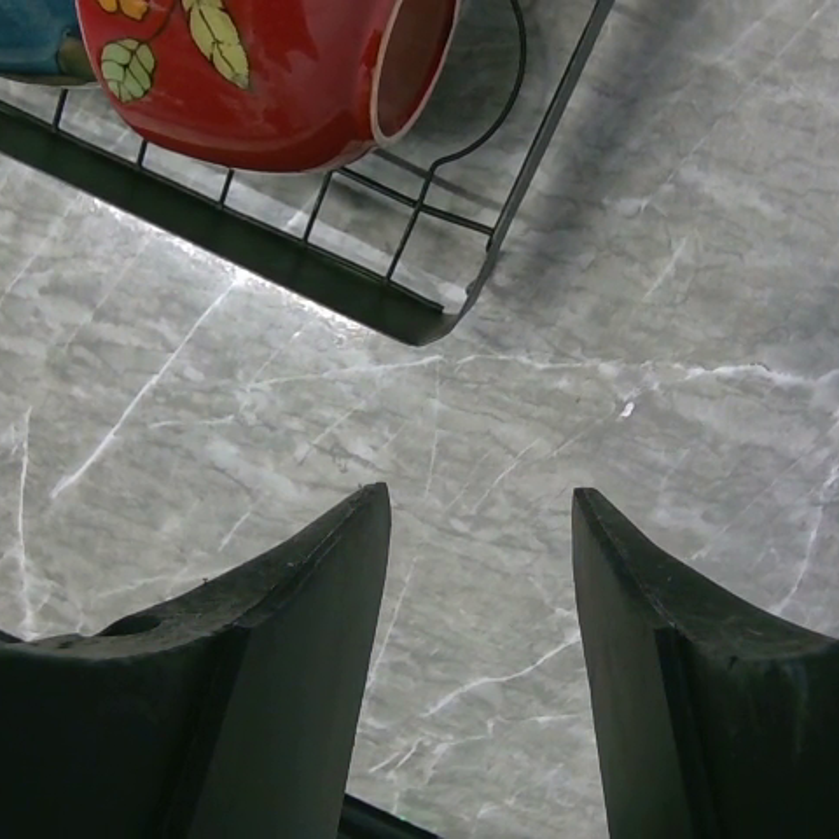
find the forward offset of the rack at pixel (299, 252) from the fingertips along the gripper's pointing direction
Around 5.2 in
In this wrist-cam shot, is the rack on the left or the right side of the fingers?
Left
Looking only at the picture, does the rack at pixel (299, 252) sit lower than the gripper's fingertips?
No
